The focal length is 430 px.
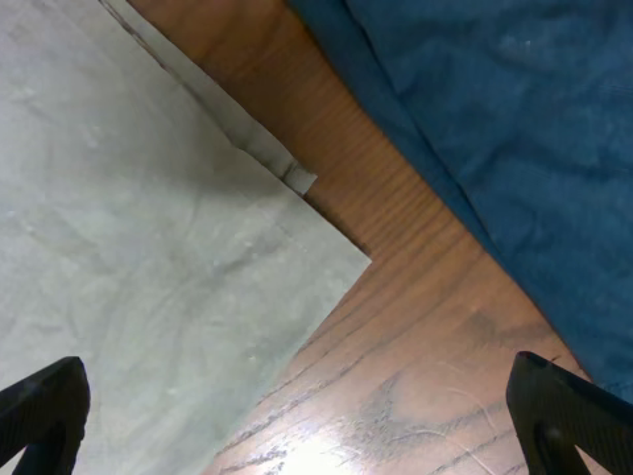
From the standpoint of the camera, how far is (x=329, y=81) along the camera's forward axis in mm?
235

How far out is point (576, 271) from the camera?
233 mm

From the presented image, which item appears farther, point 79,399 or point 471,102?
point 471,102

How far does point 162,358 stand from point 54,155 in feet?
0.42

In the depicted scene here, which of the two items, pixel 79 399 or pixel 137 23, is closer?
pixel 79 399

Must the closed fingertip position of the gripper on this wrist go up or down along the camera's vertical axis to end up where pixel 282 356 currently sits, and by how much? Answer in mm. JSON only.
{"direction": "down", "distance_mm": 30}

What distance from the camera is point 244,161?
0.23 meters

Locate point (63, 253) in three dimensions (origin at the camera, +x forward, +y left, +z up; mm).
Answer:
(228, 139, -9)

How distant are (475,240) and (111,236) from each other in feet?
0.65

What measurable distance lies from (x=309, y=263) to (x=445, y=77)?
124mm

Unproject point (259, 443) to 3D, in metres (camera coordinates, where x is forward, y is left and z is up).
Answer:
(0.228, 0.031, -0.111)

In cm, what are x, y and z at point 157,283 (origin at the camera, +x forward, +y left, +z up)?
(22.9, 8.7, -2.5)

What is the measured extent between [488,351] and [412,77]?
152 millimetres

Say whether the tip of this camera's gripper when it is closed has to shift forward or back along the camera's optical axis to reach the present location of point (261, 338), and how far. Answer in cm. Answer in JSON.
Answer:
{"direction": "forward", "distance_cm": 13.5}

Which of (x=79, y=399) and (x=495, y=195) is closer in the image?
(x=79, y=399)

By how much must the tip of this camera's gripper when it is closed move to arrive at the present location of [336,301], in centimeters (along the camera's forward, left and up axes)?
(13.7, -1.6, 0.0)

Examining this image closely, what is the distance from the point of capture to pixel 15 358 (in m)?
0.23

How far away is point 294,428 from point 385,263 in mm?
101

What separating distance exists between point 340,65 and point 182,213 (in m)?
0.12

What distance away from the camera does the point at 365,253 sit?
9.17 inches

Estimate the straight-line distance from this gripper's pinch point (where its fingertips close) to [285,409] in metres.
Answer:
0.15

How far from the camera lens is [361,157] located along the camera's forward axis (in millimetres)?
234

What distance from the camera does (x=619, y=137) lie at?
236 millimetres

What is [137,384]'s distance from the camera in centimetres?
22.7

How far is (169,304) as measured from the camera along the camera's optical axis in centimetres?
22.9
